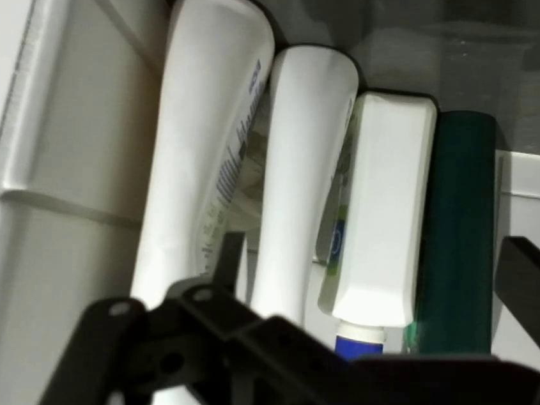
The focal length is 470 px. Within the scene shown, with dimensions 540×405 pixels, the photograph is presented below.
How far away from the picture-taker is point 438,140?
0.290m

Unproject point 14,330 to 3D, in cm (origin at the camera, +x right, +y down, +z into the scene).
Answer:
(-7.7, 3.9, 14.5)

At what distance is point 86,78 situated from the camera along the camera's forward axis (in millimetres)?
168

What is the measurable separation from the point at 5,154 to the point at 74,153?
27 mm

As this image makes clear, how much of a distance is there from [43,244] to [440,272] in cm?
21.4

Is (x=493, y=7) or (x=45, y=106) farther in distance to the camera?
(x=493, y=7)

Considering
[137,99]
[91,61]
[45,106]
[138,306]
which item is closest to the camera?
[138,306]

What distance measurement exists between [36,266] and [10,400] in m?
0.041

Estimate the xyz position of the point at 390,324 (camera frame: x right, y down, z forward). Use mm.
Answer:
(71, 72, 274)

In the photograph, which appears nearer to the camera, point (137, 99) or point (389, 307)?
point (137, 99)

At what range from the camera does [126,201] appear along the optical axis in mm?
211

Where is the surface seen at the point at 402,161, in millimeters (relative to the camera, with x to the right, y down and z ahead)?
(76, -24, 267)

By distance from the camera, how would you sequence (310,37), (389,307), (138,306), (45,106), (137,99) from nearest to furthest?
1. (138,306)
2. (45,106)
3. (137,99)
4. (310,37)
5. (389,307)

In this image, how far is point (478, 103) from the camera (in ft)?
0.899

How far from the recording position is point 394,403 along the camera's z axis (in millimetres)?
72

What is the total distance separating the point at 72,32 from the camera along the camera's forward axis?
15.6 cm

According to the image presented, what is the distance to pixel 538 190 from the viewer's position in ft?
1.136

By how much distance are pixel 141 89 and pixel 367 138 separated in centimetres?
12.9

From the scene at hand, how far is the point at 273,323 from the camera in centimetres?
9.6

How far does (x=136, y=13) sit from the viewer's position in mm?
194

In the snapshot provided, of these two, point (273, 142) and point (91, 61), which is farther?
point (273, 142)

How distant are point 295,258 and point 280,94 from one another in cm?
8.3

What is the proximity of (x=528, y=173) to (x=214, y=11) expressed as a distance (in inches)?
10.66
